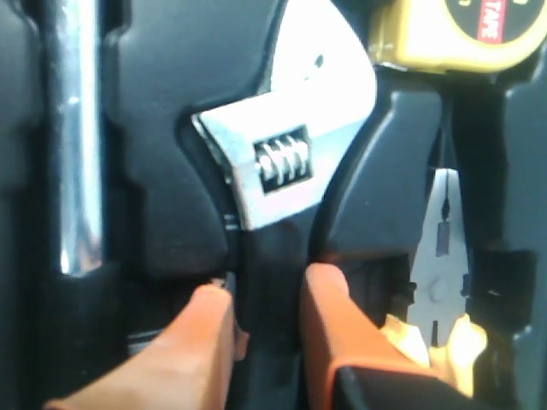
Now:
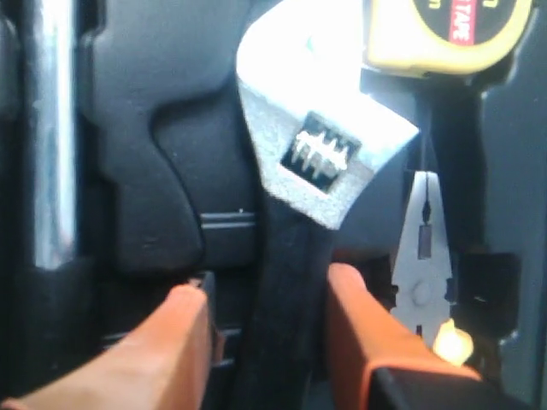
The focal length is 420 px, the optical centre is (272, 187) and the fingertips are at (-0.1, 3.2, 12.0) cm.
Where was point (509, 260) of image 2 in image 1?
[526, 257]
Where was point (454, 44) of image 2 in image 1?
[482, 42]
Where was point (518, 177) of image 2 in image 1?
[540, 175]
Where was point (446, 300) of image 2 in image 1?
[462, 295]
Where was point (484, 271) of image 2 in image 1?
[500, 267]
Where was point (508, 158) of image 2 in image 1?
[531, 156]
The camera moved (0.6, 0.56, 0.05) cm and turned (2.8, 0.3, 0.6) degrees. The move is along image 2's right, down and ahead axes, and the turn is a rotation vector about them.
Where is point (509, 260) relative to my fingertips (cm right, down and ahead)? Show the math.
Match in image 1: (526, 257)
Lens distortion: small
Without the rotation = (526, 257) rotated by (-2.8, -0.3, -0.6) degrees = (526, 275)
Shift in x = 526 - 509 = 17 px
Pixels from centre = 526 - 272 = 254 px
Depth = (focal length * move right - pixels from centre * move ahead) / shift = (420 * 0.6 - 254 * 0.05) / 17 = (252 - 12.7) / 17 = 239.3 / 17 = 14.1 cm
Right of the camera = (x - centre x) * depth / focal length = (509 - 272) * 14.1 / 420 = 8.0 cm
Down from the camera = (y - centre y) * depth / focal length = (260 - 187) * 14.1 / 420 = 2.5 cm
From the fingertips = (right, down, depth) - fingertips = (8.0, 2.5, 14.1) - (-0.1, 3.2, 12.0) = (8.1, -0.7, 2.1) cm
Between the fingers? no
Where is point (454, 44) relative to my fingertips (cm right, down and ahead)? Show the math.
Match in image 1: (482, 42)
Lens distortion: small
Without the rotation = (482, 42) rotated by (-2.8, -0.3, -0.6) degrees = (475, 63)
Shift in x = 475 - 454 = 21 px
Pixels from centre = 475 - 272 = 203 px
Depth = (focal length * move right - pixels from centre * move ahead) / shift = (420 * 0.6 - 203 * 0.05) / 21 = (252 - 10.15) / 21 = 241.85 / 21 = 11.5 cm
Right of the camera = (x - centre x) * depth / focal length = (454 - 272) * 11.5 / 420 = 5.0 cm
Down from the camera = (y - centre y) * depth / focal length = (44 - 187) * 11.5 / 420 = -3.9 cm
From the fingertips = (right, down, depth) - fingertips = (5.0, -3.9, 11.5) - (-0.1, 3.2, 12.0) = (5.1, -7.1, -0.5) cm
Between the fingers? no
